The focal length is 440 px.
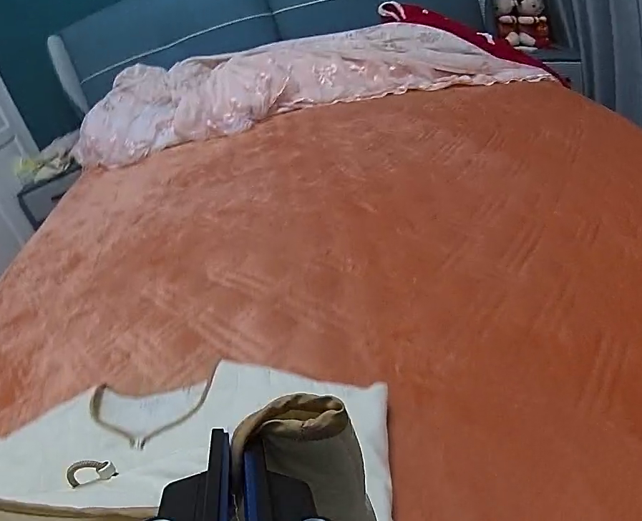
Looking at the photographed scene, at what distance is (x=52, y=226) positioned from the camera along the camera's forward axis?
1.131 meters

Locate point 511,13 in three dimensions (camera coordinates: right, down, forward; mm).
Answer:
(931, -1171, 1723)

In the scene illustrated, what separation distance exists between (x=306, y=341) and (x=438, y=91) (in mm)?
1079

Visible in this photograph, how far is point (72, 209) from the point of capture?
47.12 inches

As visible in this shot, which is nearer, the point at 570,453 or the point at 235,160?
the point at 570,453

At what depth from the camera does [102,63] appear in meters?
1.649

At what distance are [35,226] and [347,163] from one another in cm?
169.4

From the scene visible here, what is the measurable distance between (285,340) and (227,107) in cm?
106.2

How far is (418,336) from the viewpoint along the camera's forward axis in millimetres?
505

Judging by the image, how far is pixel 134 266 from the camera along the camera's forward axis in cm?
79.5

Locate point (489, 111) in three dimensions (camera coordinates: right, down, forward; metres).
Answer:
(0.457, -0.406, 1.092)

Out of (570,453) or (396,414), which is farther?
(396,414)

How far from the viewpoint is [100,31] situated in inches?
63.12

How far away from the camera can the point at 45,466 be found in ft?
1.285

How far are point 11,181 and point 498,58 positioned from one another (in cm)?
216.4

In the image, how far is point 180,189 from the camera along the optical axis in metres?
1.074

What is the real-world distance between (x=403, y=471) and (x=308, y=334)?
223 millimetres

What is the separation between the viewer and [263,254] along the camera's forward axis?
2.363 feet

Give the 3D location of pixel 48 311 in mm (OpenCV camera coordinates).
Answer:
(-516, 84, 737)

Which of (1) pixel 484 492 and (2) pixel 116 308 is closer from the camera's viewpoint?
(1) pixel 484 492

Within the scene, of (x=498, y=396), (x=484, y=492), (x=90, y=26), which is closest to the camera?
(x=484, y=492)

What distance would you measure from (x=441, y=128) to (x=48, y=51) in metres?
1.838

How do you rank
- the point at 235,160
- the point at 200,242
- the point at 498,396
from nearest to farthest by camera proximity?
the point at 498,396 < the point at 200,242 < the point at 235,160
